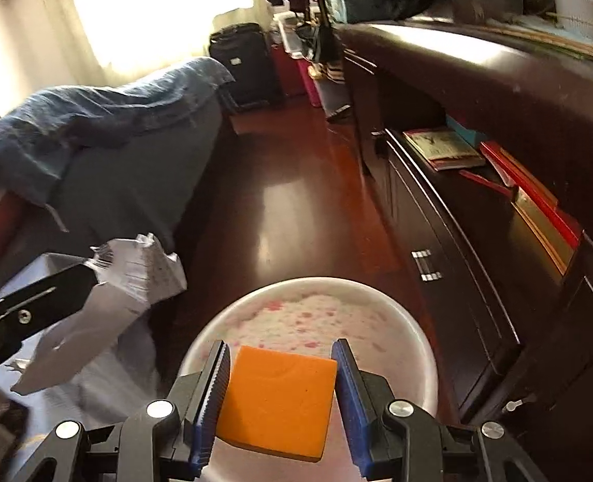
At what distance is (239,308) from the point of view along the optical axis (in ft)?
1.011

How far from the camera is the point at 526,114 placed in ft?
0.611

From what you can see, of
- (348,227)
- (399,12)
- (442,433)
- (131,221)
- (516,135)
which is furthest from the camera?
(348,227)

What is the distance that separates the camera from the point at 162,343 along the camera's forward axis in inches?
30.94

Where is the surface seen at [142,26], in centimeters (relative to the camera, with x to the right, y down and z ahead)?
(-132.4, -196.6, 211.3)

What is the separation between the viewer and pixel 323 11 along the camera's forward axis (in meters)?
1.200

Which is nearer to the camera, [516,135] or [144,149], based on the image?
[516,135]

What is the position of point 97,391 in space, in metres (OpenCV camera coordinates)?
(-0.214, 0.159, 0.265)

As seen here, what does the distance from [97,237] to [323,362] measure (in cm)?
66.8

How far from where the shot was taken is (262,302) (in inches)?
12.50

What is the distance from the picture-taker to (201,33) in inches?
88.66

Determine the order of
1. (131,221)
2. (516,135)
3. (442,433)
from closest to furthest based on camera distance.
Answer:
(442,433) → (516,135) → (131,221)

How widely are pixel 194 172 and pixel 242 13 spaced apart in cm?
193.3

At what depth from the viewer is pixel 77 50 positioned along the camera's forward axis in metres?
2.111

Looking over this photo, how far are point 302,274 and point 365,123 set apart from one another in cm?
52.3

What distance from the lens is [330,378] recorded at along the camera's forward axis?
0.098 m

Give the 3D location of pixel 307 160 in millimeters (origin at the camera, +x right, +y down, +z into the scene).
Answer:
(58, -395, 1536)

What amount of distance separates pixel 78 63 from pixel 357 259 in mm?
3169

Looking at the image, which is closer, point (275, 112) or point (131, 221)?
point (131, 221)

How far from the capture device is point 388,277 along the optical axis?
2.847 feet

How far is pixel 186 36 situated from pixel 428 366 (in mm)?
2973

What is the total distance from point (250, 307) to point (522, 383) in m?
0.304

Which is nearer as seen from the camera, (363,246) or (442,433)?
(442,433)
